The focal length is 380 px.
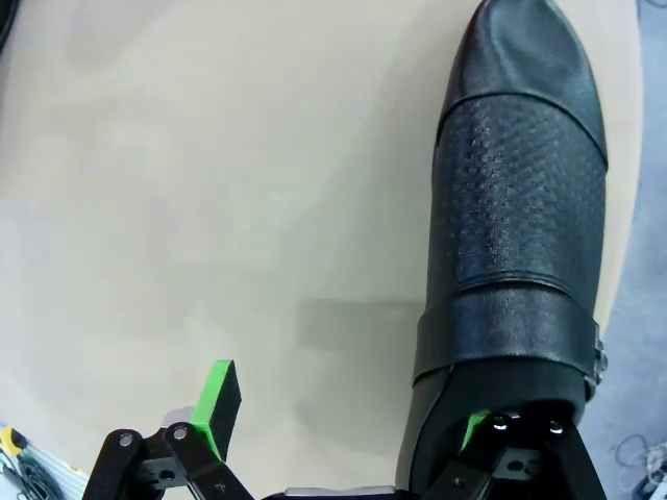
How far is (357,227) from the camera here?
0.190 m

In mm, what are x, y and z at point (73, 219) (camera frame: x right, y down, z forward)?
(-183, -26, 223)

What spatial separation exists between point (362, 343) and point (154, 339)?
139 mm

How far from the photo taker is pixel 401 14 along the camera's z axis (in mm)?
161

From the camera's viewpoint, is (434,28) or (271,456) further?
(271,456)

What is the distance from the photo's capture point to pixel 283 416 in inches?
8.91

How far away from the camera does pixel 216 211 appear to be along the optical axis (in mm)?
202

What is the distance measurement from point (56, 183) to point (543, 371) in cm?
30.2

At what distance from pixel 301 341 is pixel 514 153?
148mm

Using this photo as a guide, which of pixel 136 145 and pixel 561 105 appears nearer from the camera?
pixel 561 105

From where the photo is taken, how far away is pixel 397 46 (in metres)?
0.165

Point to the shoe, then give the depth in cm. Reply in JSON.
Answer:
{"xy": [521, 208], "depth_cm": 11.4}

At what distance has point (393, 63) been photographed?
168 millimetres

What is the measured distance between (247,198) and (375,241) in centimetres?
7.1

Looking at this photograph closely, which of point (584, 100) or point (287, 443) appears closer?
point (584, 100)

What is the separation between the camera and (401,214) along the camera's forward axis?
18.5 cm

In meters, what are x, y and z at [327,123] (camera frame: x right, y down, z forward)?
(-0.002, -0.066, 0.180)

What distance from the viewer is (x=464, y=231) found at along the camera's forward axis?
0.124m
